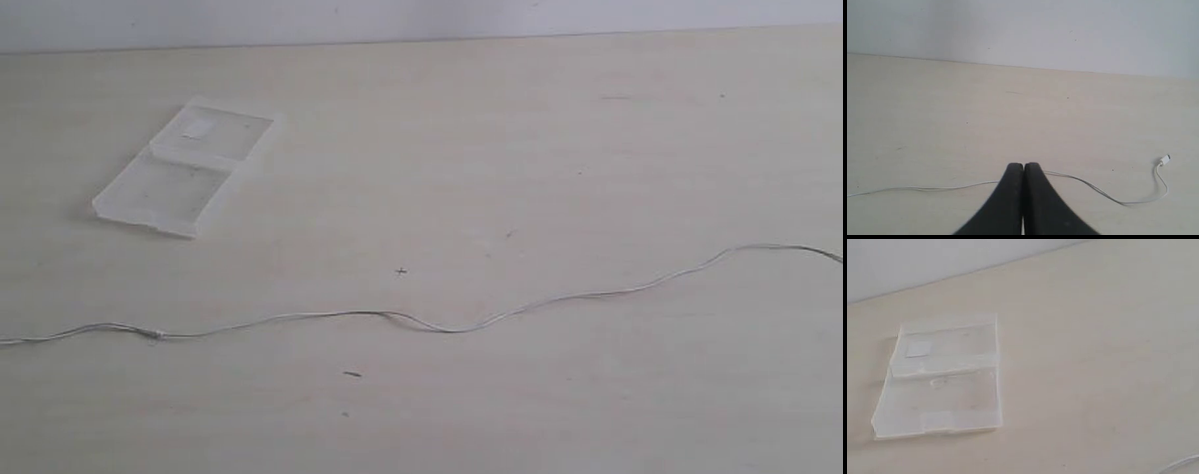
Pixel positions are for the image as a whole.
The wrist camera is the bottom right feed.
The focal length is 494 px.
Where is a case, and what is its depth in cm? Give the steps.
Position in the image: (939, 376)
Endpoints: (884, 381), (999, 371)
Apparent span = √((999 − 884)² + (381 − 371)²) = 115 px
Actual span ≈ 11.6 cm
Depth = focal length × actual span ÷ apparent span = 494 × 11.6 ÷ 115 = 49.8 cm
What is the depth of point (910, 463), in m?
0.393
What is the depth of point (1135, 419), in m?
0.390
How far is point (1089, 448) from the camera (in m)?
0.372
